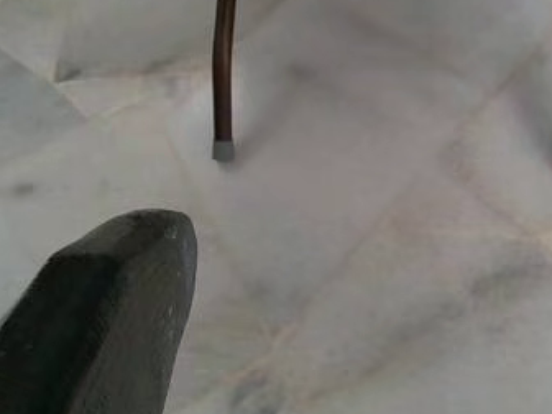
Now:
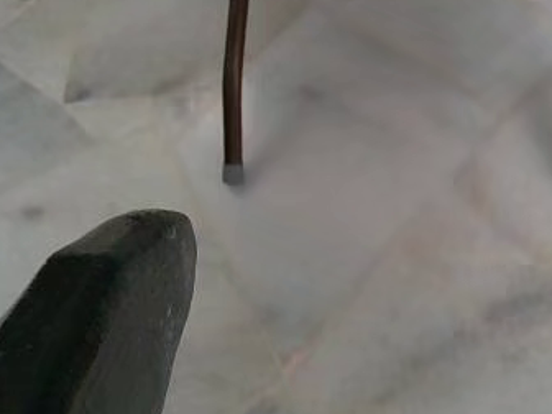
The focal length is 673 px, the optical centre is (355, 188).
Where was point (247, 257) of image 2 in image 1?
[237, 232]
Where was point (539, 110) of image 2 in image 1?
[525, 89]
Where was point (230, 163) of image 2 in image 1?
[220, 140]
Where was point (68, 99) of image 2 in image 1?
[58, 78]
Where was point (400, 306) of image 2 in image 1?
[387, 279]
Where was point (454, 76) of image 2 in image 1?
[441, 55]
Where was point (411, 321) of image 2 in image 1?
[399, 294]
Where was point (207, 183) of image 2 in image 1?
[197, 159]
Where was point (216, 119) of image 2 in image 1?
[206, 97]
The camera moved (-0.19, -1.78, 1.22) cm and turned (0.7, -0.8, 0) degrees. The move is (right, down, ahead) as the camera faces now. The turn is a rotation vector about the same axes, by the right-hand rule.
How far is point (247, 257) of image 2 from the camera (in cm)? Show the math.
In image 1: (237, 232)
Lens distortion: small
Corrected for the turn = (237, 232) rotated by (-0.7, 0.8, 0) degrees = (247, 240)
Disparity in y = 240 - 257 = -17 px
Pixels from centre = 240 - 188 = 52 px
Depth = (focal length × move down - pixels from centre × move ahead) / disparity = (673 × (-1.78) - 52 × 1.22) / (-17) = (-1197.94 - 63.44) / (-17) = -1261.38 / (-17) = 74.2 cm
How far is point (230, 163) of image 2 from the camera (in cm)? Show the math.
In image 1: (220, 140)
Lens distortion: small
Corrected for the turn = (220, 140) rotated by (-0.7, 0.8, 0) degrees = (230, 148)
Disparity in y = 148 - 163 = -15 px
Pixels from centre = 148 - 188 = -40 px
Depth = (focal length × move down - pixels from centre × move ahead) / disparity = (673 × (-1.78) - (-40) × 1.22) / (-15) = (-1197.94 - (-48.8)) / (-15) = -1149.14 / (-15) = 76.6 cm
